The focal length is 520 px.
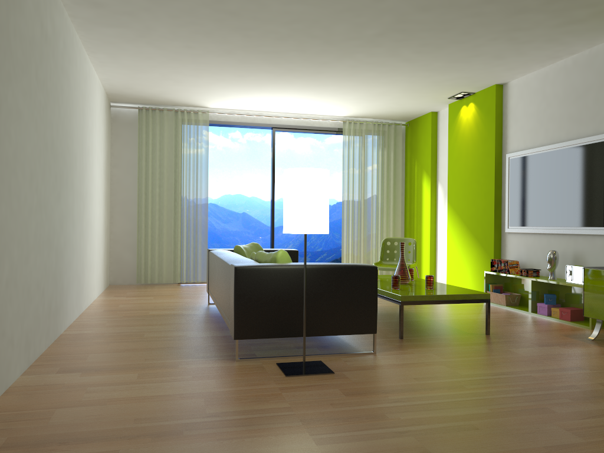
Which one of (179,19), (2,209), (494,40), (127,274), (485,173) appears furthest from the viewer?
(127,274)

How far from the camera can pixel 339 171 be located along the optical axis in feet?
47.4

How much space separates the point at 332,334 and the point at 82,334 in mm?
2071

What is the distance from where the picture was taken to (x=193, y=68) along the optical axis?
19.2ft

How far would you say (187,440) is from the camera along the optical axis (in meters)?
2.17

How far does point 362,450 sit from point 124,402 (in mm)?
1248

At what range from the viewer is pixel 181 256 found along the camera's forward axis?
7.77m

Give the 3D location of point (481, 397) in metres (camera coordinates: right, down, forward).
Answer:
(0.94, 0.90, 2.75)

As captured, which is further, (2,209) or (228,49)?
(228,49)

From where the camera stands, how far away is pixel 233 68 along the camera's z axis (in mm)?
5826

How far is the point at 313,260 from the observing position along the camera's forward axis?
1453cm

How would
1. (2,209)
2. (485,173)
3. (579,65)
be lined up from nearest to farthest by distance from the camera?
(2,209), (579,65), (485,173)

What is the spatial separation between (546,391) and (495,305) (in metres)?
3.26

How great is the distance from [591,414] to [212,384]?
1.94 meters

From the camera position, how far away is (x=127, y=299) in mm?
6147

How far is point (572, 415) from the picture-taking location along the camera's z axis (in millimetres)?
2508

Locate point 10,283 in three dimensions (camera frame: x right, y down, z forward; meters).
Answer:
(-1.59, 0.31, 2.85)

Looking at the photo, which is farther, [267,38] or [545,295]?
[545,295]

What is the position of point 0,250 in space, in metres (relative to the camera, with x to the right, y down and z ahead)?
(-1.55, 0.13, 2.68)

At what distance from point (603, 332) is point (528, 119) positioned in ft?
8.35

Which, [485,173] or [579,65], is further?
[485,173]

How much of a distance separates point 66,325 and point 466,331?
134 inches

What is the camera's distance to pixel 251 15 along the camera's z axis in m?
4.33
